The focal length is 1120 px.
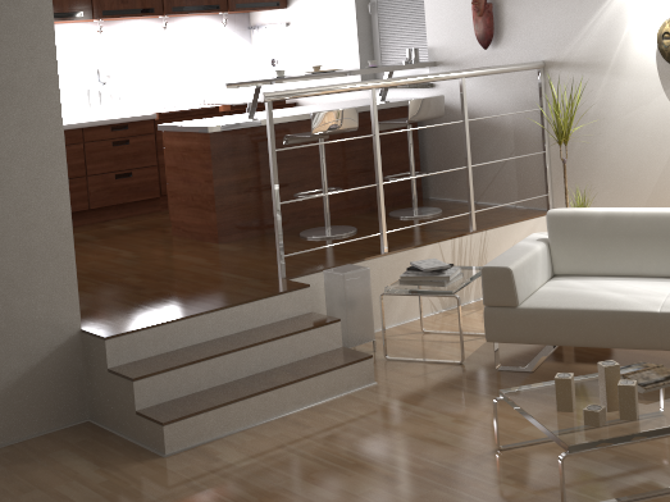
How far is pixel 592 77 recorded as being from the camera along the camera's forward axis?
725 cm

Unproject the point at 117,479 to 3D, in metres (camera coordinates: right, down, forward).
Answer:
(-0.91, 0.94, 4.99)

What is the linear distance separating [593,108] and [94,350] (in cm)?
360

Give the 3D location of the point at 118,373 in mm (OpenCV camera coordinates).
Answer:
(-1001, 553, 5440)

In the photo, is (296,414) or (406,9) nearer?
(296,414)

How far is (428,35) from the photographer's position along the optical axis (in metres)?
8.41

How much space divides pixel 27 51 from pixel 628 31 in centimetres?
372

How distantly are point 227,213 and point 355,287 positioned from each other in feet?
5.35

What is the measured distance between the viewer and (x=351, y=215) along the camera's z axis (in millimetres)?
8284

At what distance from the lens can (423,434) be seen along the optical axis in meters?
5.14

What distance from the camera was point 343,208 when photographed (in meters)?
8.24

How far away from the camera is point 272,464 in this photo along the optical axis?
4981mm

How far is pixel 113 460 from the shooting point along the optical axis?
5209 mm

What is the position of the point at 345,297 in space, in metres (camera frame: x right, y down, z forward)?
(0.06, 0.25, 6.28)

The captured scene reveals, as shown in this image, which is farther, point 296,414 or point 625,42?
point 625,42

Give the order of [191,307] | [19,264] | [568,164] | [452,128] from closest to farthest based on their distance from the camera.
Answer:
[19,264] → [191,307] → [568,164] → [452,128]

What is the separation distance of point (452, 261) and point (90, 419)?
2.52 m

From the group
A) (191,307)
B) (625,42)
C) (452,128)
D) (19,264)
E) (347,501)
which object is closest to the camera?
(347,501)

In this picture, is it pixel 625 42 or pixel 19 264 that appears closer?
pixel 19 264

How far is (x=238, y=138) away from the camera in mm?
7623

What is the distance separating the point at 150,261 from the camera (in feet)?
23.7

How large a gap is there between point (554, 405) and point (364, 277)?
1.94 m

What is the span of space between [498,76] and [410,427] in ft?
11.3
